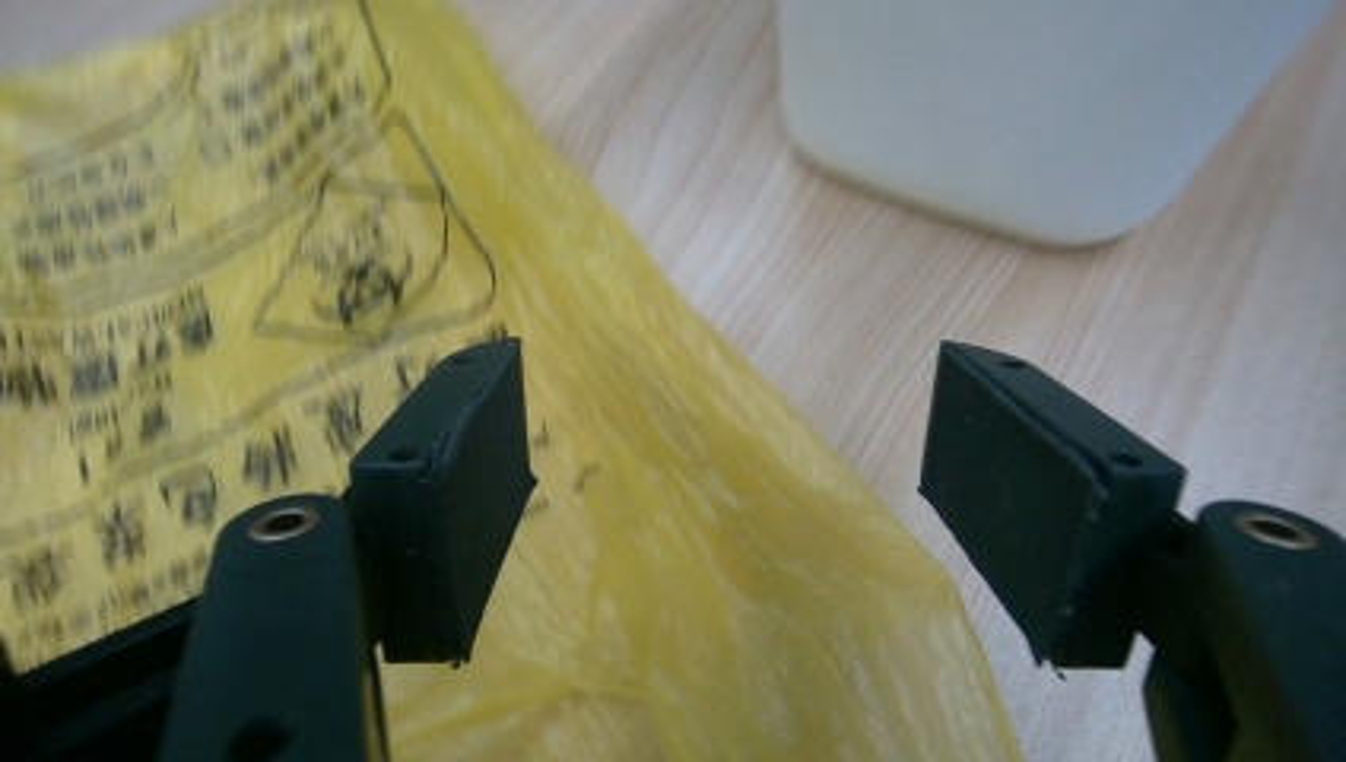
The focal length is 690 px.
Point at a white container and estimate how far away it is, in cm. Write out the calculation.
Position in the image: (1036, 115)
Edge pixels: (788, 122), (1233, 122)
Apparent size = 1233 - 788 = 445 px
True size ≈ 13.4 cm
Distance from the camera = focal length × true size / apparent size = 690 × 13.4 / 445 = 20.8 cm
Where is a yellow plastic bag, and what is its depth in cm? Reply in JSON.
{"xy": [296, 214], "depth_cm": 22.3}
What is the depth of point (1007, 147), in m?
0.209
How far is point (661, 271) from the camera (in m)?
0.196
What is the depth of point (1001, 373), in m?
0.094
